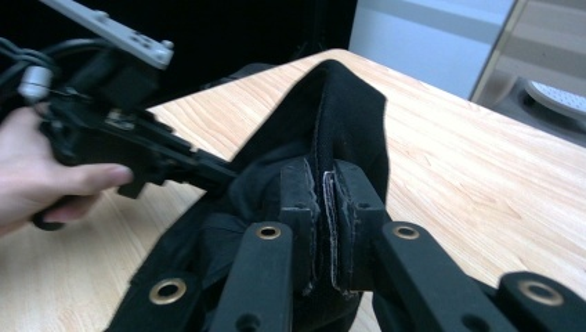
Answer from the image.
depth from camera for pixel 517,230
(Unit: inches) Pixel 517,230 lies at roughly 11.0 in from the camera.
how far pixel 517,230 from pixel 471,313
(Unit: inches) The distance of pixel 517,230 from pixel 471,313 is about 11.7 in.
I want to know how far pixel 471,313 is from the camera. (Unit: inches) The camera is separated from pixel 471,313 by 1.9 in.
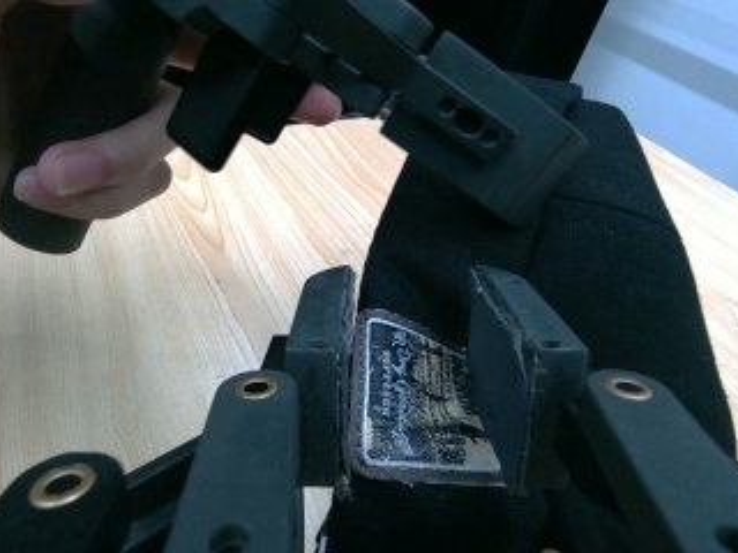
depth from camera for pixel 660,164
(Unit: inches) Pixel 660,164 lies at roughly 19.4 in from the camera.
how far pixel 660,164 from pixel 204,455
(Unit: inches) The distance of pixel 660,164 from pixel 204,455 is about 21.6 in.
I want to know how far pixel 697,97 is from the camera. (Unit: inches) The camera is separated from pixel 697,97 by 48.5 in.
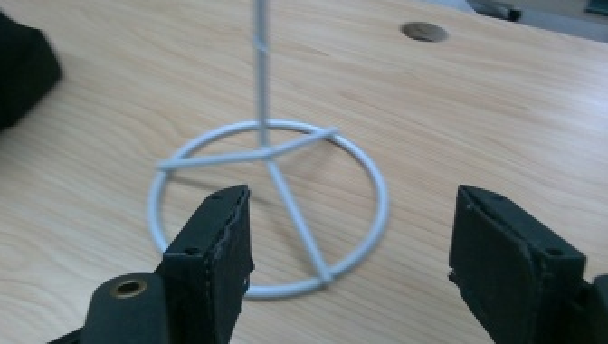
depth from camera for pixel 359,113
(Unit: inches) Pixel 359,113 lies at roughly 11.7 in from the camera.
how far pixel 281,317 from pixel 198,239
(Unit: inches) The distance of pixel 281,317 from pixel 198,239 is about 4.5 in.
I want to know how far pixel 281,317 is from the camera. (Unit: inches) The camera is separated from pixel 281,317 by 6.9 in.
